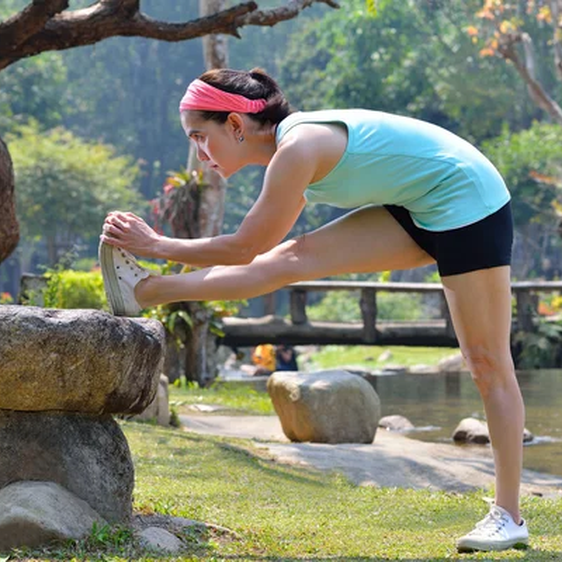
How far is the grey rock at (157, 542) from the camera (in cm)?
421.9
